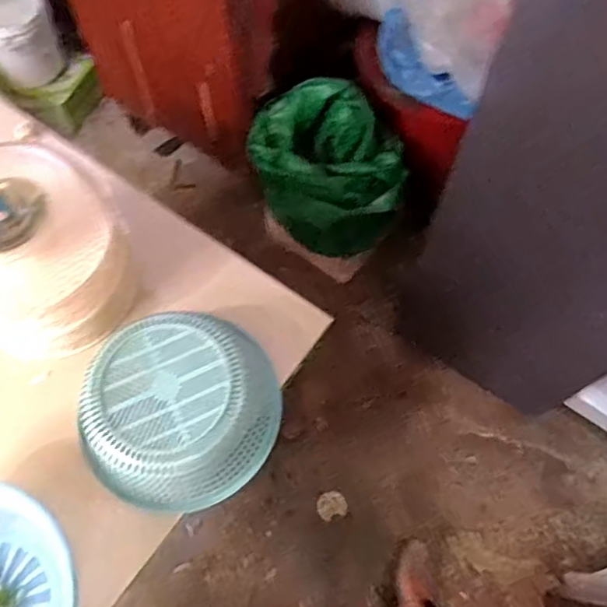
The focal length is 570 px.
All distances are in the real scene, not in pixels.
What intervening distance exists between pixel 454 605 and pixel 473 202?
0.857m

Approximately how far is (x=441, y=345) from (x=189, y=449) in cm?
91.4

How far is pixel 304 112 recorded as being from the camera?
1165 millimetres

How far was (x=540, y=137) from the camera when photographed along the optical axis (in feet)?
3.721

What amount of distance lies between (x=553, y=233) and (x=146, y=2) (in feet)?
3.092

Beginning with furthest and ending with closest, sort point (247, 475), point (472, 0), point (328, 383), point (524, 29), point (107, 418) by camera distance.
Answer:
1. point (328, 383)
2. point (524, 29)
3. point (472, 0)
4. point (247, 475)
5. point (107, 418)

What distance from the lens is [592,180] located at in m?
1.072

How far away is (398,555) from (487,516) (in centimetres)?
21.8

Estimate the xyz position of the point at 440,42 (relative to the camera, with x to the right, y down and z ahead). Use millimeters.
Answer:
(236, -452, 983)

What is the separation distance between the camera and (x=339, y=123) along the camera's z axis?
3.826 ft

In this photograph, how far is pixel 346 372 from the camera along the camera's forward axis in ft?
4.529

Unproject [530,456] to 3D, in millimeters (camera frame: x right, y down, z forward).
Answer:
(517, 348, 1295)

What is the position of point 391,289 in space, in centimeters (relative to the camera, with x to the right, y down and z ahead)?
(22.1, -3.6, 142.2)

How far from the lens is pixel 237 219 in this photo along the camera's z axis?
1.462 meters

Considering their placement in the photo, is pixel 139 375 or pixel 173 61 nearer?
pixel 139 375

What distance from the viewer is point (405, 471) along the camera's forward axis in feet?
4.269

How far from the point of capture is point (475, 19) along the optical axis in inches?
37.40

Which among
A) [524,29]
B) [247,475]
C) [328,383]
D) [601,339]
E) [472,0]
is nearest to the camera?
[247,475]

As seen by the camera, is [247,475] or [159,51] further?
[159,51]

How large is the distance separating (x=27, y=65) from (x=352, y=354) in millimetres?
1126

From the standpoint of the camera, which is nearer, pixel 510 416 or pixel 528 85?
pixel 528 85

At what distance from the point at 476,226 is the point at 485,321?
233 millimetres

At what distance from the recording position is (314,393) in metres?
1.363
